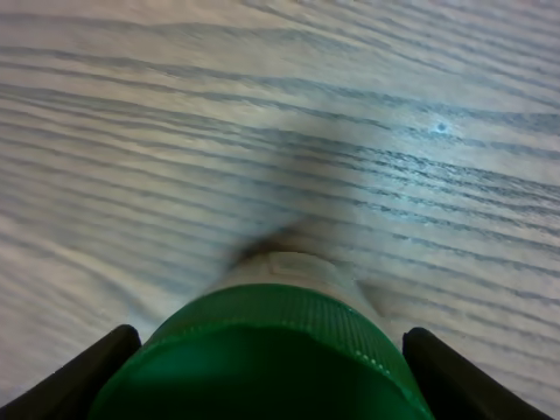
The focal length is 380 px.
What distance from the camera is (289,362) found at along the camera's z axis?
0.07m

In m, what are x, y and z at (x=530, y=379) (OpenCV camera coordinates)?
(0.096, 0.065, 0.145)

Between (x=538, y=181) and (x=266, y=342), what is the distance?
129mm

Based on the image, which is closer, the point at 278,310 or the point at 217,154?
the point at 278,310

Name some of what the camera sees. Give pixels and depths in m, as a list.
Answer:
- green-capped bottle (268, 343): 0.065 m

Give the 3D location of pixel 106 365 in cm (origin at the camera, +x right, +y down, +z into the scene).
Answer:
(-3.4, 3.1, 7.4)

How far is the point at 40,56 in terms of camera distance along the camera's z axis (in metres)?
0.16

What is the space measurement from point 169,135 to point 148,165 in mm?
15

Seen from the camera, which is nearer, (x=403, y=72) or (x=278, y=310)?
(x=278, y=310)

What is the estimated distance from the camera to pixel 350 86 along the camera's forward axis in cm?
14.7

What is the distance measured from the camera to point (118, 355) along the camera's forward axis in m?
0.08

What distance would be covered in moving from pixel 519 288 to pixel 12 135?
219 millimetres

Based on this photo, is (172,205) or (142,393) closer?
(142,393)

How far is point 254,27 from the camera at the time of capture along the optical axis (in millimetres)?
150

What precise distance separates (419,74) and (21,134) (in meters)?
0.17

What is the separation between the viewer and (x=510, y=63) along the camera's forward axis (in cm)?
14.1

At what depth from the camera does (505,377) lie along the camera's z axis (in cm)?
14.6

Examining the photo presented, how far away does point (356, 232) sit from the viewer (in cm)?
15.0
